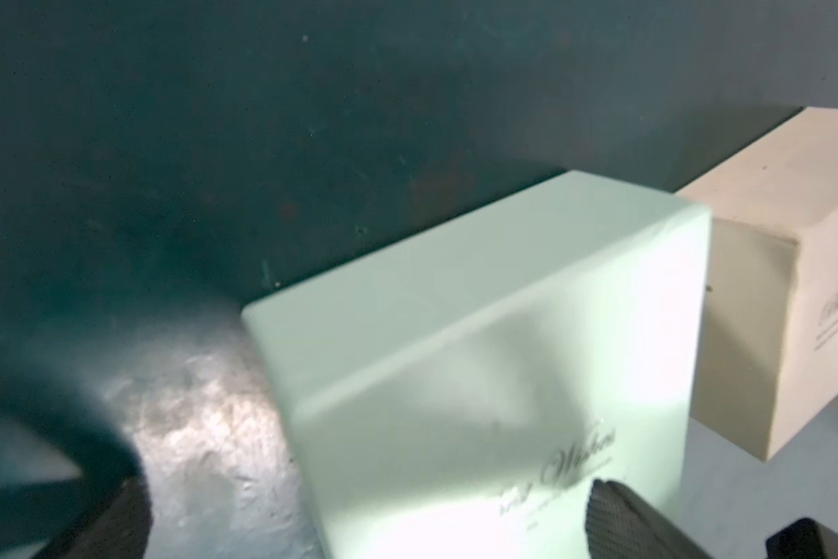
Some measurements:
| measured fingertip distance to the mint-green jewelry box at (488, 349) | 5 cm. |
